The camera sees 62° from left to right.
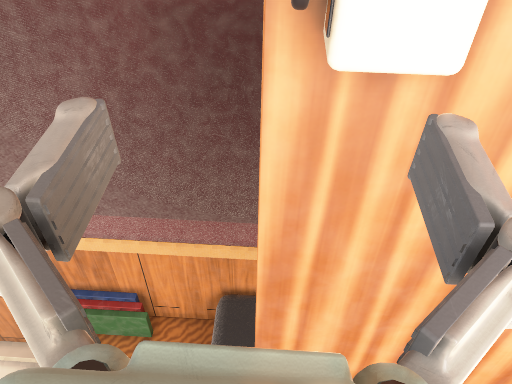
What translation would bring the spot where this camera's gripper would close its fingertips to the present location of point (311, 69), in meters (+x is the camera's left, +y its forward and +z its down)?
(-0.038, 0.170, -0.071)

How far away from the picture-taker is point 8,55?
3.697 feet

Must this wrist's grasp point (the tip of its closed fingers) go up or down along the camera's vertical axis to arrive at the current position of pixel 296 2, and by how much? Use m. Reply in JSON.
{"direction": "up", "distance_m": 0.085}

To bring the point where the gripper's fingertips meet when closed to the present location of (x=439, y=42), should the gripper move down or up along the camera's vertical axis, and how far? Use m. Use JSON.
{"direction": "up", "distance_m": 0.065}

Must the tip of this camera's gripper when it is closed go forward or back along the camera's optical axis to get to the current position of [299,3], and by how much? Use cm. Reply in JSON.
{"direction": "forward", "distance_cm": 9.5}

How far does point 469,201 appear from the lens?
0.324ft

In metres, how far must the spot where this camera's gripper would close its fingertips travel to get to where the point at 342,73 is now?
0.193

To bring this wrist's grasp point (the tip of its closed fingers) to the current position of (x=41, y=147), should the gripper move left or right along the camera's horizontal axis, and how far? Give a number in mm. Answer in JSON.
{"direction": "left", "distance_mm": 59}

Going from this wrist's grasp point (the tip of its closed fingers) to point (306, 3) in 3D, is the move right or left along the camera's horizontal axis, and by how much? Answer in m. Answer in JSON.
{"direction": "right", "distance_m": 0.025}

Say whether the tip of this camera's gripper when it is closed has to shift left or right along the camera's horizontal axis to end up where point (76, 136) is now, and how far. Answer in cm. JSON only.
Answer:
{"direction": "left", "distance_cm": 5.1}

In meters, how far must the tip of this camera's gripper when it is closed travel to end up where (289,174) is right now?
0.242

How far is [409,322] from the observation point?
1.754 feet

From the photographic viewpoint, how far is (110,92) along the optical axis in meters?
1.187

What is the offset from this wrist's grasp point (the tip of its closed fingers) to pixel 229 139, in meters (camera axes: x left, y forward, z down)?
(0.082, 1.141, -0.141)

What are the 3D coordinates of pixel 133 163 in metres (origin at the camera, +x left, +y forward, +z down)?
(0.395, 1.365, -0.092)

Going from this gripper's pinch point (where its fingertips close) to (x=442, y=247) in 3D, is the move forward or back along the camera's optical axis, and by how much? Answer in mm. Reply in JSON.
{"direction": "back", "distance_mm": 23}

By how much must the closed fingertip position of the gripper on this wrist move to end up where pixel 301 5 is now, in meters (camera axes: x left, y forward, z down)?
(-0.023, 0.097, -0.085)
